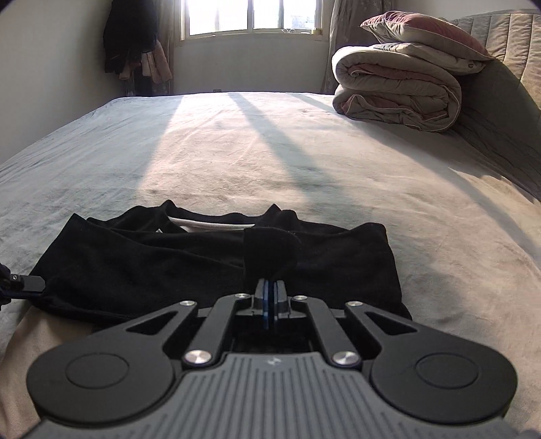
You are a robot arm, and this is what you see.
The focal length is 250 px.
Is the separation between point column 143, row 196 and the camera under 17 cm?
No
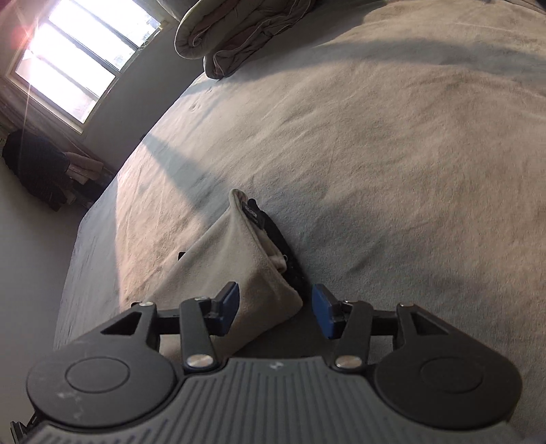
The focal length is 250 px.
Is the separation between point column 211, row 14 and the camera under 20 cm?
No
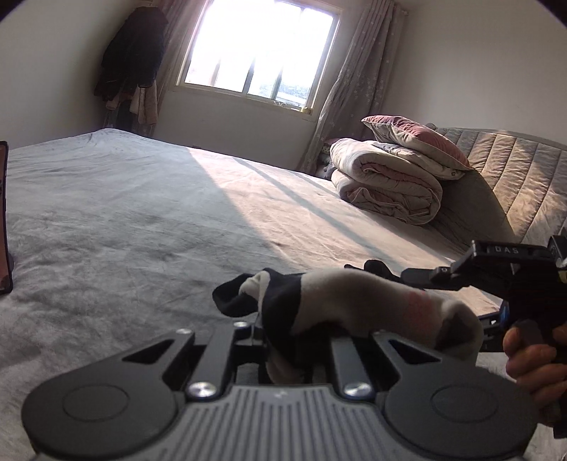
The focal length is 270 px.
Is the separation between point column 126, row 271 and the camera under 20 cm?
No
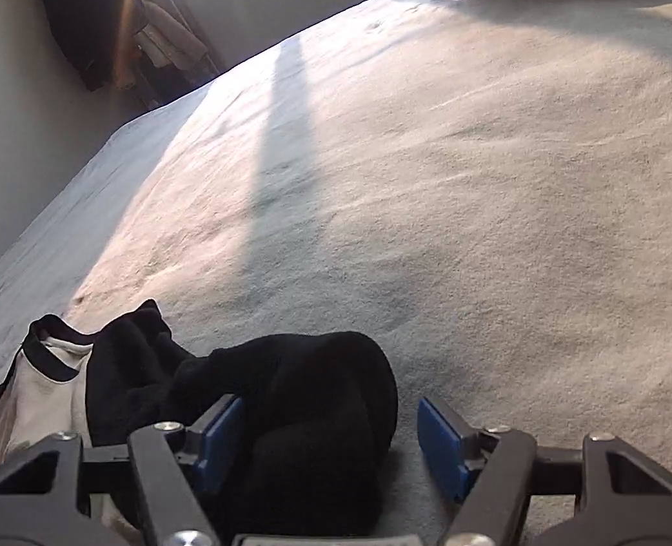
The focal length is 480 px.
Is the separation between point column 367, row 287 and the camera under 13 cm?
No
